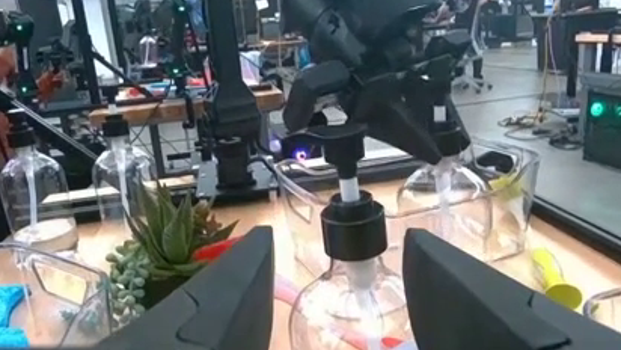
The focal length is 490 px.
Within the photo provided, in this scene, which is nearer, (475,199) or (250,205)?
(475,199)

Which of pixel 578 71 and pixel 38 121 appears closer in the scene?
pixel 38 121

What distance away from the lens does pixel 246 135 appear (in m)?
0.742

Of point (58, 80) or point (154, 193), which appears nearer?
point (154, 193)

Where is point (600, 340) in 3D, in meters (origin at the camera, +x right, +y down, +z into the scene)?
(0.036, 0.021, 0.063)

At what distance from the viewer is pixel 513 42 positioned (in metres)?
4.873

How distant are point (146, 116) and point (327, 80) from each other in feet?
6.026

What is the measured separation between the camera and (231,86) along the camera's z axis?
71.7 centimetres

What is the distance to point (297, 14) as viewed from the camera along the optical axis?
1.447ft

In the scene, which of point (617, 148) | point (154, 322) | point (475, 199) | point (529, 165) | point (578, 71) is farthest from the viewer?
point (578, 71)

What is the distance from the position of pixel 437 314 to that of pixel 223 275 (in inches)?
1.50

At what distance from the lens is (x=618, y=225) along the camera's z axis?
2.360m

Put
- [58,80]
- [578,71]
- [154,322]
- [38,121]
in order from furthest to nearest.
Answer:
1. [578,71]
2. [58,80]
3. [38,121]
4. [154,322]

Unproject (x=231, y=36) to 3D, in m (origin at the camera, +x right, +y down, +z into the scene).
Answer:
(-0.114, -0.198, 0.697)

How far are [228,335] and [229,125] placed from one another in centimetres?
67.9

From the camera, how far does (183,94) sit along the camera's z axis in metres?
2.143

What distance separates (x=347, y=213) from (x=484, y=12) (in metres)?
5.223

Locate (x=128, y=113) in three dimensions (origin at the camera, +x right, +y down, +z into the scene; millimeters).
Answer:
(-771, -259, 2042)

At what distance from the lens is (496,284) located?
0.079 metres

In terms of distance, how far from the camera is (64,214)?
0.614 m

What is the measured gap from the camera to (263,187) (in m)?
0.756

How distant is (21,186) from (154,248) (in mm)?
270

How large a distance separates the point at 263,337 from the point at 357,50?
1.141 ft
